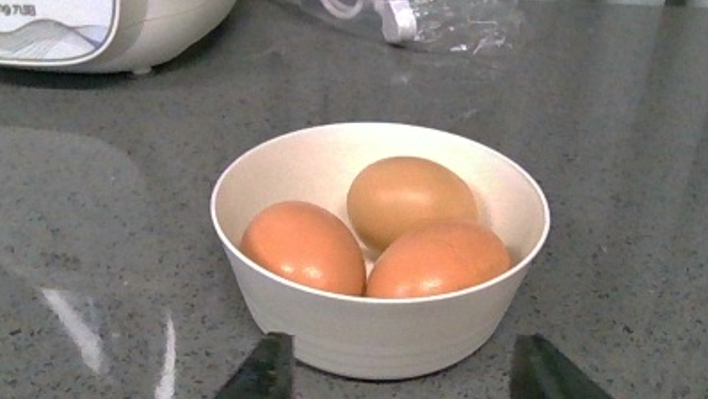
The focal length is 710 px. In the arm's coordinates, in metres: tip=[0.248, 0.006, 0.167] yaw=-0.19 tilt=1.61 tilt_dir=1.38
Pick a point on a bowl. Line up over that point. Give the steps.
Bowl: pixel (356, 337)
Where the gripper would land: below the picture
Gap right in the picture ≈ -0.003 m
Gap up in the picture ≈ 0.093 m
Picture right, in the arm's axes = (cos(yaw), sin(yaw)) = (cos(-0.19), sin(-0.19)) = (0.982, -0.189)
Picture up, in the arm's axes = (-sin(yaw), cos(yaw)) = (0.189, 0.982)
Move = gap right · picture right + gap up · picture up = -0.003 · (0.982, -0.189) + 0.093 · (0.189, 0.982) = (0.015, 0.092) m
Target = tip + move = (0.248, 0.006) + (0.015, 0.092) = (0.263, 0.098) m
Distance to move = √(0.015² + 0.092²) = 0.093 m
Already lined up (within 0.02 m)? 0.093 ≥ 0.02, so no
